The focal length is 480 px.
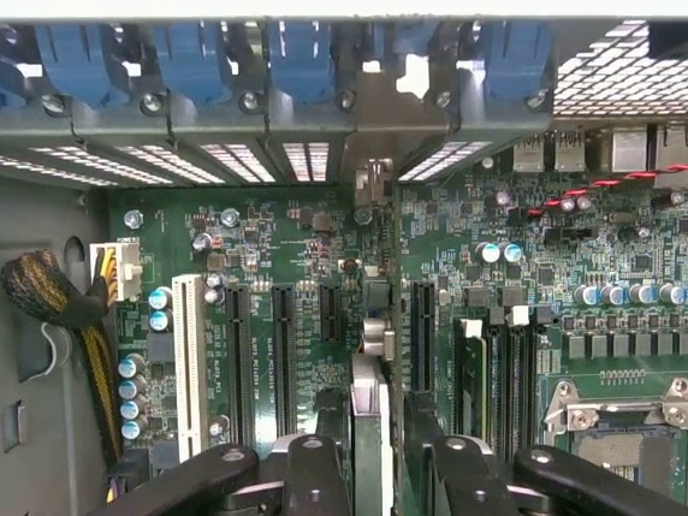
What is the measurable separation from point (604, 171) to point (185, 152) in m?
0.163

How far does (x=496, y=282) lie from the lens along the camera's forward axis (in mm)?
214

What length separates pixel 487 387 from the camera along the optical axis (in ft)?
0.697

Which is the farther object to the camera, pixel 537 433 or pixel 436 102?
pixel 537 433

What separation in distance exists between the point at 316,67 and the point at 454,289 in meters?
0.145

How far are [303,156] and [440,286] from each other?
10.4cm

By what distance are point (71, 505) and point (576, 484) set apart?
18.6 cm

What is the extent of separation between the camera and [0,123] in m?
0.097

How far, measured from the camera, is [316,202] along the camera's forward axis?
0.209 meters

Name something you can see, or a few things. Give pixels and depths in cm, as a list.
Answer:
- motherboard (633, 330): 21.8 cm

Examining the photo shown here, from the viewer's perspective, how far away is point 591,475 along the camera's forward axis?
0.091 metres

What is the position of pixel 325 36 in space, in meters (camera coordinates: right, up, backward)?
(-0.003, 0.039, -0.084)

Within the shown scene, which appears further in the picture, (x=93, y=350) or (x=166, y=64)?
(x=93, y=350)

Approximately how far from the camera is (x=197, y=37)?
83 mm

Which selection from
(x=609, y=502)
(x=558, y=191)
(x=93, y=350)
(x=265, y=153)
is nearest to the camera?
(x=609, y=502)

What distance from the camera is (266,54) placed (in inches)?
3.60

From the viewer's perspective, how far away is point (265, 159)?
5.42 inches

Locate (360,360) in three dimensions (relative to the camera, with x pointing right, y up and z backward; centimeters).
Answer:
(0.6, -3.6, -16.5)
